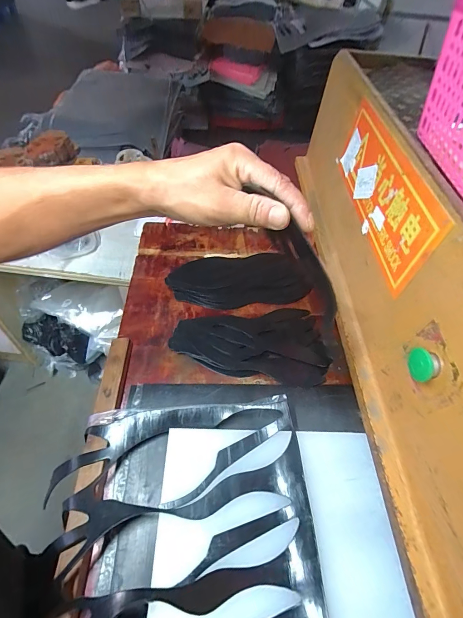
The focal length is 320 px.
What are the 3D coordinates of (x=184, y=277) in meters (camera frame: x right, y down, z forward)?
(-0.103, -0.068, 0.703)

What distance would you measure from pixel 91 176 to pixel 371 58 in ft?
2.362

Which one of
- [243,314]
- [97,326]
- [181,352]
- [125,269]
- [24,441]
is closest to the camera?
[181,352]

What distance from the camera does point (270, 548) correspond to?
1.372 ft

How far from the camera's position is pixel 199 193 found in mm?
271

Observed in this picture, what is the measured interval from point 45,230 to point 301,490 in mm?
452

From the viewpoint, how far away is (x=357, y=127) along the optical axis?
0.581m

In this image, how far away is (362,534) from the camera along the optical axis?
0.436 m

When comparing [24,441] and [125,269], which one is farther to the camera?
[24,441]

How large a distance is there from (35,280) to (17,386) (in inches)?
21.51

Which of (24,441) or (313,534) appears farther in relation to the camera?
(24,441)

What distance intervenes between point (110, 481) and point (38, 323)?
1.034 metres

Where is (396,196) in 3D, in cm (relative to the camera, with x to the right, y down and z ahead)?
(23.4, -15.8, 45.4)

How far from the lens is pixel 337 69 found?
69.9 cm

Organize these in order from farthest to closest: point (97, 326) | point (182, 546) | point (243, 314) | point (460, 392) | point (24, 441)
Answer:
point (24, 441)
point (97, 326)
point (243, 314)
point (182, 546)
point (460, 392)

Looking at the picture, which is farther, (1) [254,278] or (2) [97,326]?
(2) [97,326]

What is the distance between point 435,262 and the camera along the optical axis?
377 mm

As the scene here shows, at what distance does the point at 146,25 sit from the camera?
7.151 feet

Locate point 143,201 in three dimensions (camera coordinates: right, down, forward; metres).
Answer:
(-0.079, -0.097, 0.290)

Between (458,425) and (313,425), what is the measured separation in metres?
0.239

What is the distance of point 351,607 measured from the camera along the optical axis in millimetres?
392

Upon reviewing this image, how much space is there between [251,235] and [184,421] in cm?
50.8

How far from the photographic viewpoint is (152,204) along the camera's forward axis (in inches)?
11.47
